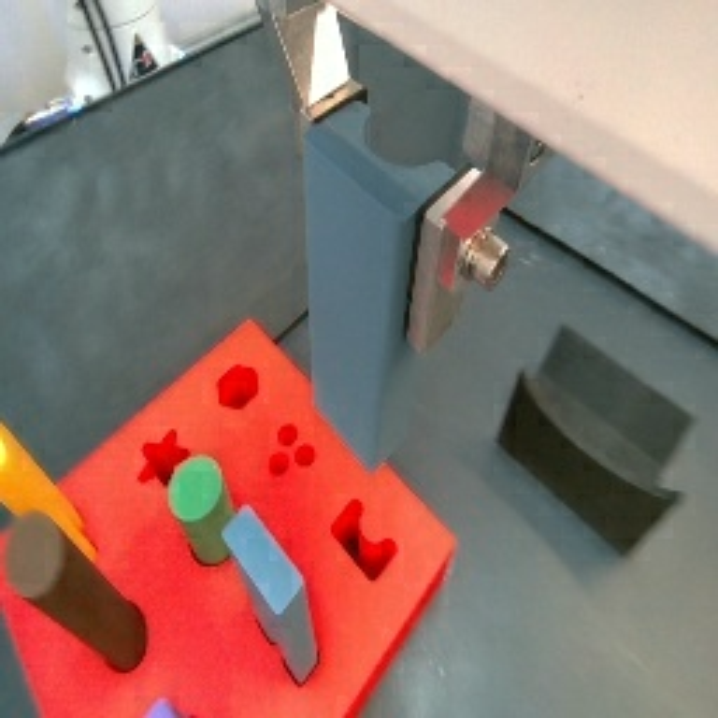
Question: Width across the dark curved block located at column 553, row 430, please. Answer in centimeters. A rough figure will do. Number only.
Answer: 15

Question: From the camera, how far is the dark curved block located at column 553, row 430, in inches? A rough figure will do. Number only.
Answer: 13

